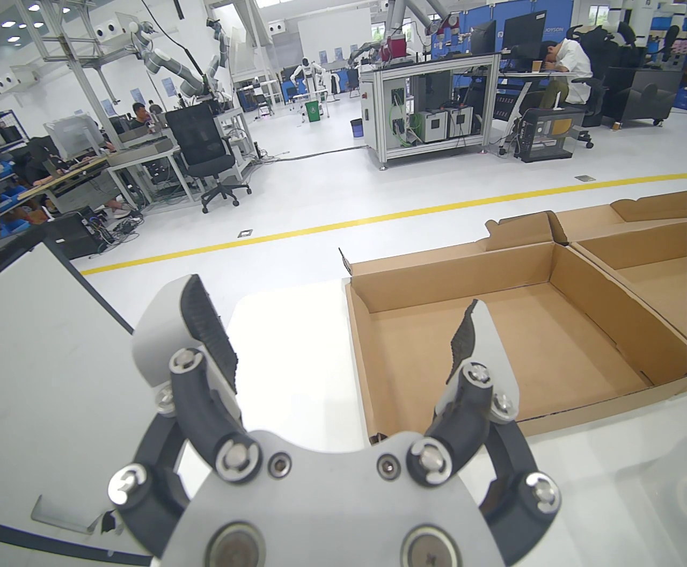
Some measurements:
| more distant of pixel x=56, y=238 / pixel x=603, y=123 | Pixel x=603, y=123. |
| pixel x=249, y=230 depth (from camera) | 7.6 ft. |
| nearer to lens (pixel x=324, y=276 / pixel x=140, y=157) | Pixel x=324, y=276. |
